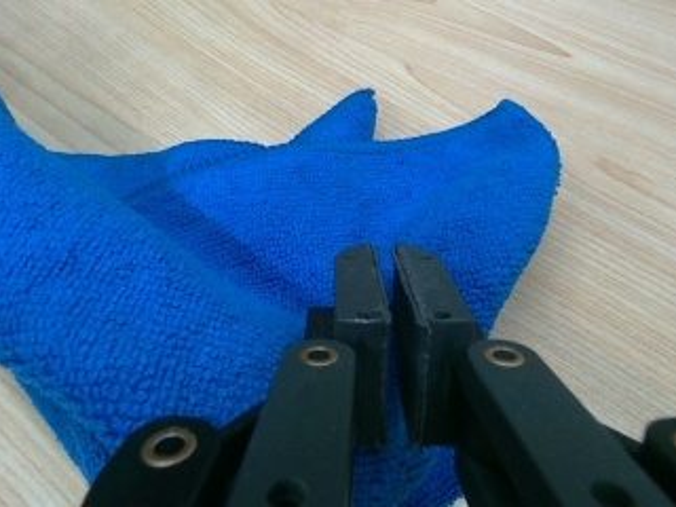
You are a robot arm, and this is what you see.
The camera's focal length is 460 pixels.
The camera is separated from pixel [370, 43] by 8.5 inches.
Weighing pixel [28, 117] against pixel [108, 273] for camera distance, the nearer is pixel [108, 273].
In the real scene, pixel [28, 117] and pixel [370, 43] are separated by 6.2 inches, point to point.
